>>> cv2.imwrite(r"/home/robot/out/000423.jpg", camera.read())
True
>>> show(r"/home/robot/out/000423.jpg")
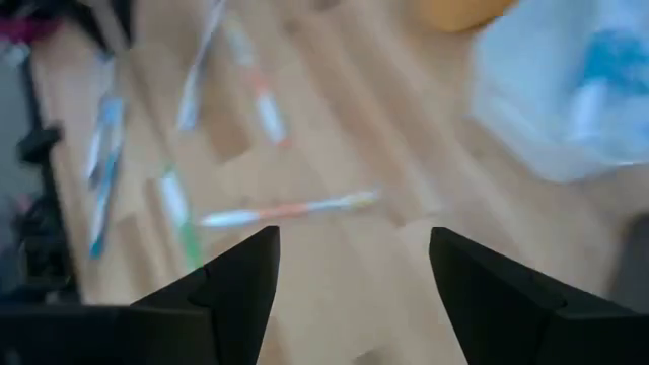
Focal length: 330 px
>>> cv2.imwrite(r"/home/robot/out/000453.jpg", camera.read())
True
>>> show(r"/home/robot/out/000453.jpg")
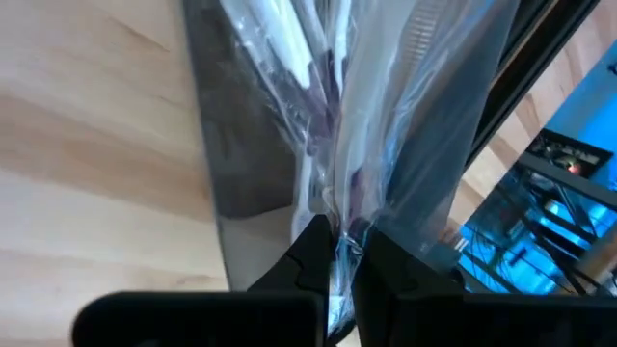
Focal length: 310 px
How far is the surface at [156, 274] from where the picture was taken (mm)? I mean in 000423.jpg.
333 millimeters
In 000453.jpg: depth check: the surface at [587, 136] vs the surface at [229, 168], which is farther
the surface at [587, 136]
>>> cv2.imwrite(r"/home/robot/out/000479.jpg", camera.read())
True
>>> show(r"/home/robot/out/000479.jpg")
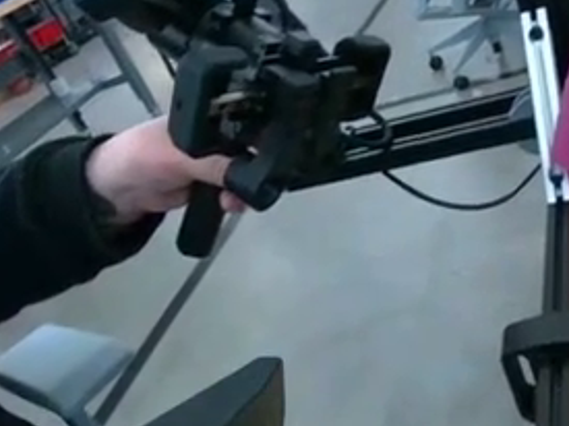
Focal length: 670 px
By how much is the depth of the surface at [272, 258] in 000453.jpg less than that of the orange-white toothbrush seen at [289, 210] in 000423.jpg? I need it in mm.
66 millimeters
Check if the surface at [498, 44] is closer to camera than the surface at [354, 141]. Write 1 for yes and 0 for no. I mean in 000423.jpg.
1
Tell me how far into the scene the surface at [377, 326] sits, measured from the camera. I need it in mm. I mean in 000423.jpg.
284 millimeters
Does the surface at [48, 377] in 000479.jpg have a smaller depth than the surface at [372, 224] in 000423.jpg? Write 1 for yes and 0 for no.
0
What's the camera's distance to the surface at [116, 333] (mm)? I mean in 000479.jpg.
2371 millimeters
